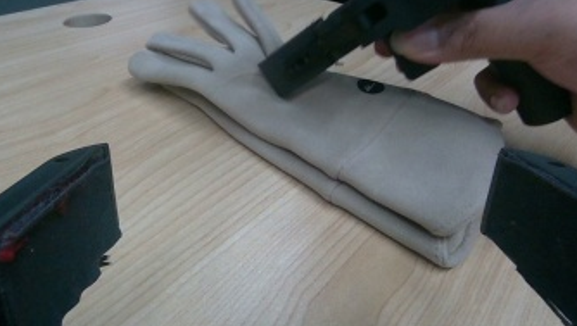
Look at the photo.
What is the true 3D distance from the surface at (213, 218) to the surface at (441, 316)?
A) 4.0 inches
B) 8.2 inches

A

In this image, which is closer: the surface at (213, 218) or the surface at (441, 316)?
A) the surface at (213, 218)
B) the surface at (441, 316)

B

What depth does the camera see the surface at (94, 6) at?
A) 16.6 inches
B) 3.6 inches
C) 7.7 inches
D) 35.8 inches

A

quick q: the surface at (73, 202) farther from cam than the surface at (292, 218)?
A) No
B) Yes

A

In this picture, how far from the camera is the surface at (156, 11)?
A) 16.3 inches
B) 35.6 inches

A

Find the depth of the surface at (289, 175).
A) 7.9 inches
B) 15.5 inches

A

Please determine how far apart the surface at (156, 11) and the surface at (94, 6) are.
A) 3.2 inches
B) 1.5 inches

A

